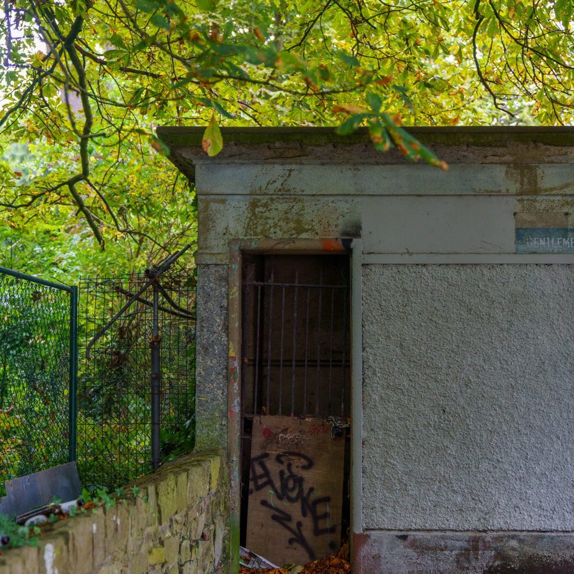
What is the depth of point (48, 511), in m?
3.213
